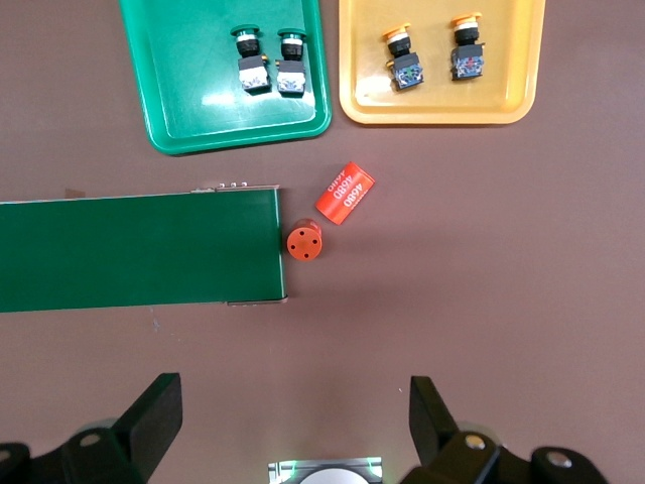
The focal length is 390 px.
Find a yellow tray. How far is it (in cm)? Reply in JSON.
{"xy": [496, 98], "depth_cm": 54.6}
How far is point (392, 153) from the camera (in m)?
0.56
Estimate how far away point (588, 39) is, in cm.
53.2
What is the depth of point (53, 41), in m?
0.52
